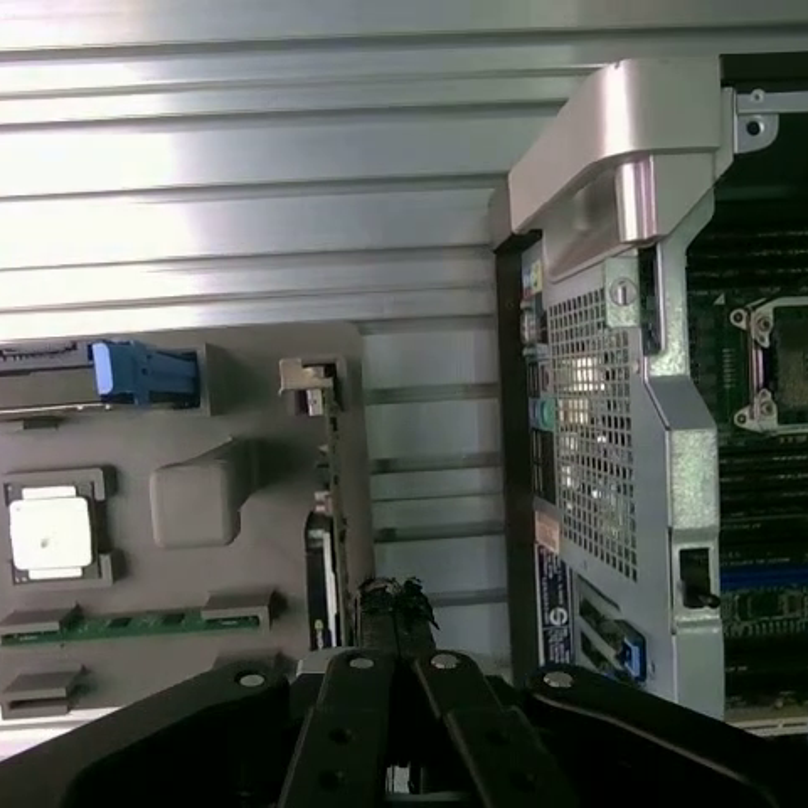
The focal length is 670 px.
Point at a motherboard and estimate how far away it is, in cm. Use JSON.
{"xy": [793, 285], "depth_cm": 36.1}
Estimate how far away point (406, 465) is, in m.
0.381
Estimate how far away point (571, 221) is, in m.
0.293
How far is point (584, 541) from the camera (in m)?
0.291
